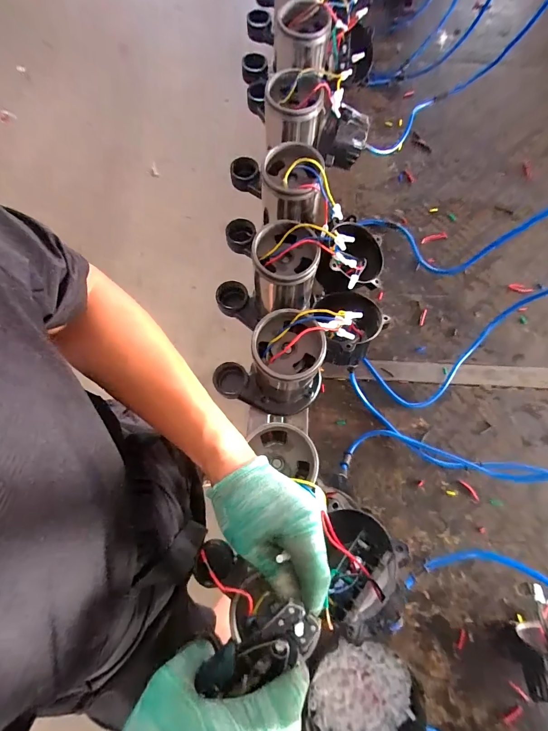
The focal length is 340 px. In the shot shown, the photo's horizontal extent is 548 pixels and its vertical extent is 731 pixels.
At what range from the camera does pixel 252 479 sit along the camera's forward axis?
30.2cm

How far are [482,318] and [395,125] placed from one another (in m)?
0.499

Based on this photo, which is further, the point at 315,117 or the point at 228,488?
the point at 315,117

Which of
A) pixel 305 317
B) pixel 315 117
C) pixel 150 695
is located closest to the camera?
pixel 150 695

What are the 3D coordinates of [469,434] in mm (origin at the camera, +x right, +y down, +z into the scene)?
(324, 114, 568)

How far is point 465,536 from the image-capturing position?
525mm

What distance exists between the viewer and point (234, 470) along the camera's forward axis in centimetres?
30.8

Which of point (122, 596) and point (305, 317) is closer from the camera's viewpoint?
point (122, 596)

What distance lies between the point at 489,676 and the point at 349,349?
511 millimetres

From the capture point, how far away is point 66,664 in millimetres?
265

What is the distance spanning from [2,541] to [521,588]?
638mm

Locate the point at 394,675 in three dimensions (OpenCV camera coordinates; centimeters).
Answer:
(16.3, 41.9, 46.4)

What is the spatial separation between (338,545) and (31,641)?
0.239m

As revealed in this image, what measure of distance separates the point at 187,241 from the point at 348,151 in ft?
3.962

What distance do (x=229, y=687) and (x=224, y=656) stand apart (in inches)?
0.76

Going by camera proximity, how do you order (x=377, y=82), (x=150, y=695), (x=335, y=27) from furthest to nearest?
(x=377, y=82)
(x=335, y=27)
(x=150, y=695)

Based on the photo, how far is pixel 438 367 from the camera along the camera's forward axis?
1.948 feet

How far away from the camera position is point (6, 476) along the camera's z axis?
0.197 m

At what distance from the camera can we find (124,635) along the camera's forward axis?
0.340 meters

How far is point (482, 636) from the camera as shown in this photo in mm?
503

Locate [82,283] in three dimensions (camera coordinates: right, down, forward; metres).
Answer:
(-0.176, -0.076, 0.315)

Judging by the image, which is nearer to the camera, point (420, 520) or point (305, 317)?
point (305, 317)

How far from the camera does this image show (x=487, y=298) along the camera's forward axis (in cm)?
64.2
